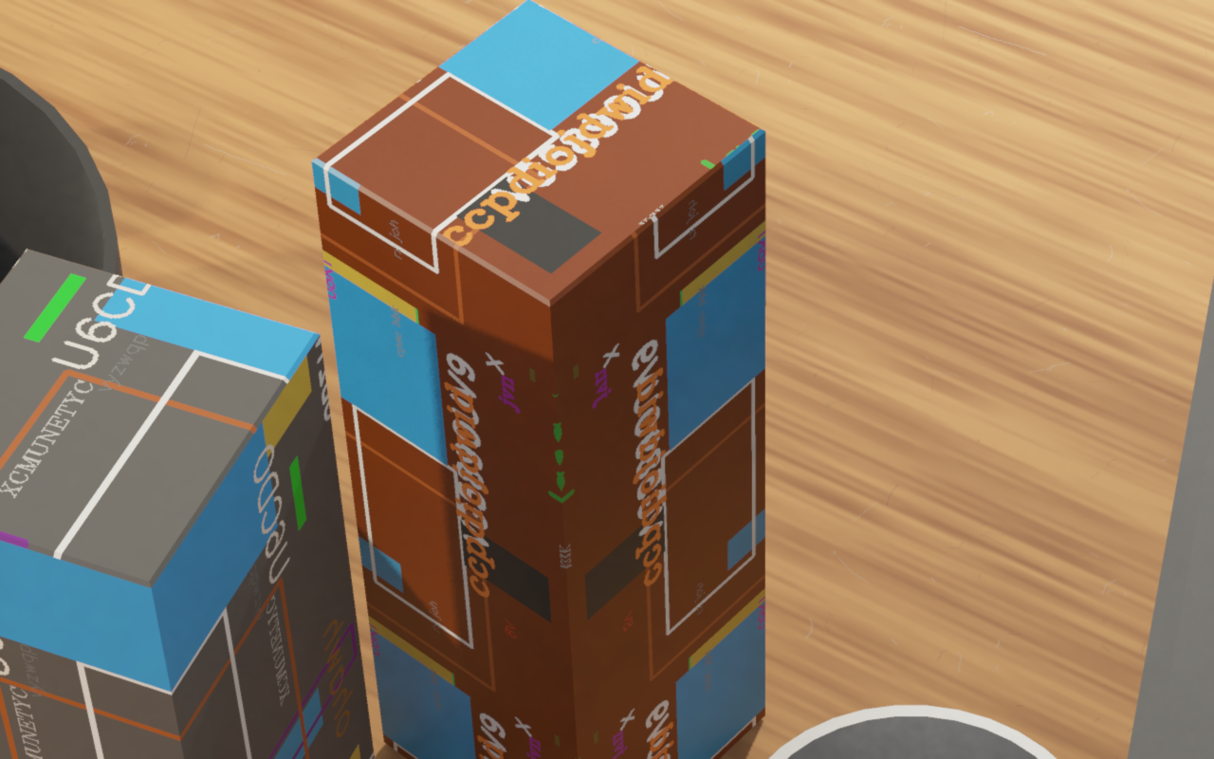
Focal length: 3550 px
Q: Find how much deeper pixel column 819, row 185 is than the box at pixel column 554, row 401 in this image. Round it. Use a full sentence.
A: From the camera, pixel column 819, row 185 is more distant than the box at pixel column 554, row 401 by 29cm.
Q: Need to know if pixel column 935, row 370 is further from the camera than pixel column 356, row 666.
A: yes
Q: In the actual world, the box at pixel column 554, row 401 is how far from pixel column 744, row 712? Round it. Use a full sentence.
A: The distance of the box at pixel column 554, row 401 from pixel column 744, row 712 is about 17cm.
